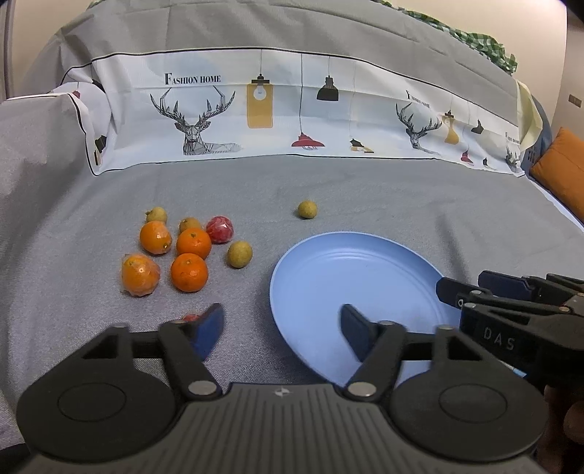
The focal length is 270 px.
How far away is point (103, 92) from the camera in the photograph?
0.41 metres

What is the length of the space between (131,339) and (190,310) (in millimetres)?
159

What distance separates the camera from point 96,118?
39.8 centimetres

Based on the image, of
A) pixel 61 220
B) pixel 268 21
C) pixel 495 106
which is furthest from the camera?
pixel 495 106

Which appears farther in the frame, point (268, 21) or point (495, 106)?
point (495, 106)

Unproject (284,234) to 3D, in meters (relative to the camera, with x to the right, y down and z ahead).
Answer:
(-0.001, -0.011, 0.341)

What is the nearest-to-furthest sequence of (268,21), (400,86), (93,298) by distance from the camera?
(93,298)
(268,21)
(400,86)

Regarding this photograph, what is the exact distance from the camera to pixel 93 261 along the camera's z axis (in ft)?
0.83

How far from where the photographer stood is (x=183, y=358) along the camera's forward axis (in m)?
0.07

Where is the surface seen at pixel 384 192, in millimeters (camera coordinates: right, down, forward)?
(178, -92, 462)

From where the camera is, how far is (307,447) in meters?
0.04

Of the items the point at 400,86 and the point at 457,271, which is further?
the point at 400,86

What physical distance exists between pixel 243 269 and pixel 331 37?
1.984 ft

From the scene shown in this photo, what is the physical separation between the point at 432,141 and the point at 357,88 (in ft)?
1.02

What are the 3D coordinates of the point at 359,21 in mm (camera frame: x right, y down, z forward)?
(193, -581, 514)

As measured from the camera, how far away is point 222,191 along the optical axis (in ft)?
1.32

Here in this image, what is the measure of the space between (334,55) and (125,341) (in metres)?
0.70

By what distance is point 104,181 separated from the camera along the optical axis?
38.8 centimetres

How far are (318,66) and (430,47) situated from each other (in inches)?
16.11

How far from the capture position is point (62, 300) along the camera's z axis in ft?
0.67

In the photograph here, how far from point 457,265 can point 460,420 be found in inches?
13.68

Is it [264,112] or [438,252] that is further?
[264,112]

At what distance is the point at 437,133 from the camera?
2.316 feet
